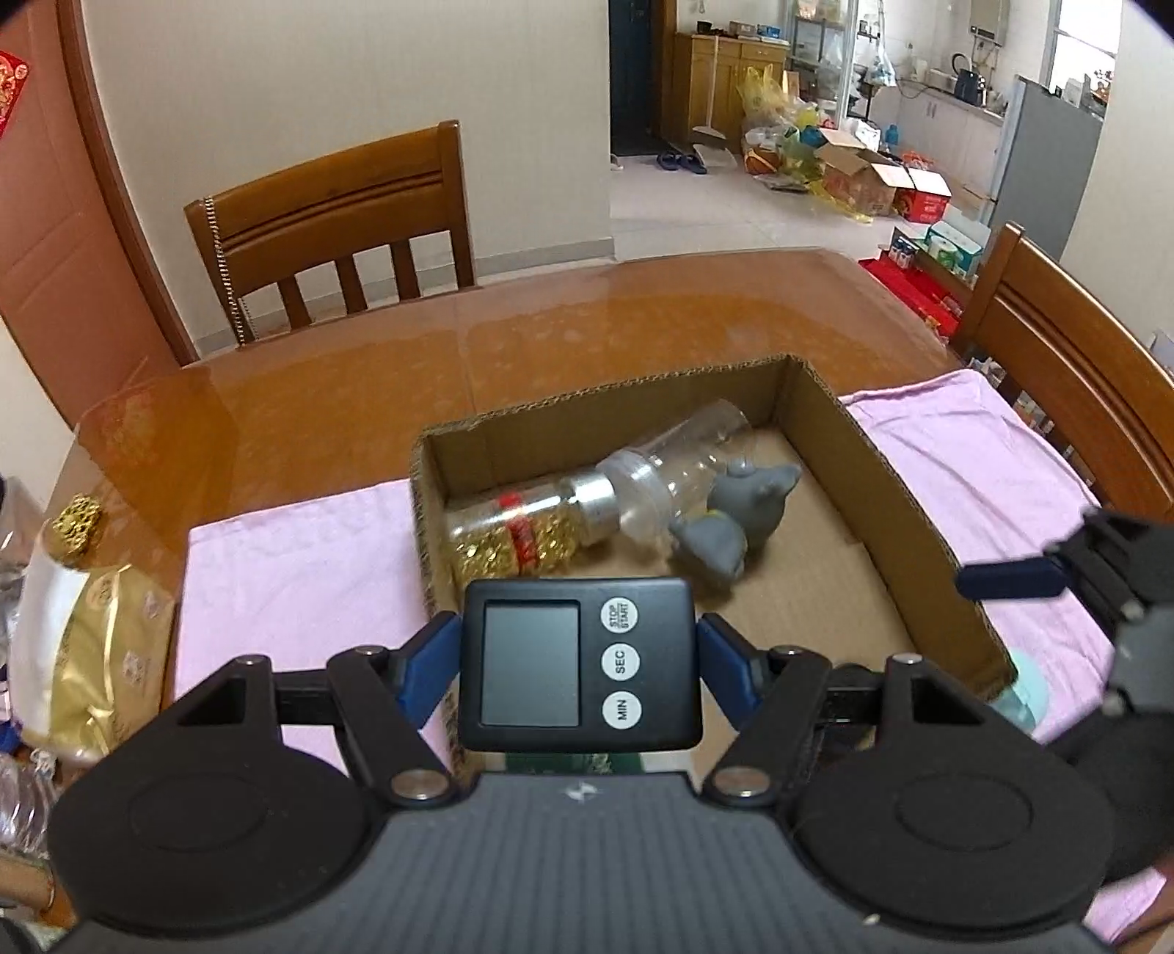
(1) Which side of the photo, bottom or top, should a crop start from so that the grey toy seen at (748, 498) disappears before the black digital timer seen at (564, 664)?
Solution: Top
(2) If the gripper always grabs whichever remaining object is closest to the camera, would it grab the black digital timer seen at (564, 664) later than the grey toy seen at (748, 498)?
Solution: No
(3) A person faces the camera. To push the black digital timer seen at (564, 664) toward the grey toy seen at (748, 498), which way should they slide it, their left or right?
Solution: Left
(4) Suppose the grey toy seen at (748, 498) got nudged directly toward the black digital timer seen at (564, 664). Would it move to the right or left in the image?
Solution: Left
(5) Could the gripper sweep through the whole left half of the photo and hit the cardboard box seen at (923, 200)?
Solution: No
